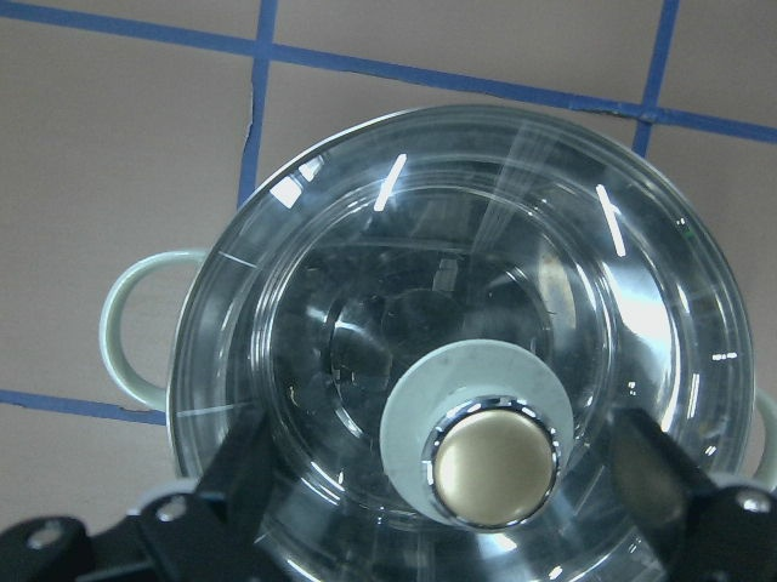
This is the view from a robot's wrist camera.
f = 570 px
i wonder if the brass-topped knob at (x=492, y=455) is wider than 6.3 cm No
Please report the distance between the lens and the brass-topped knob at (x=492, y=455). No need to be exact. Roughly 0.17 m
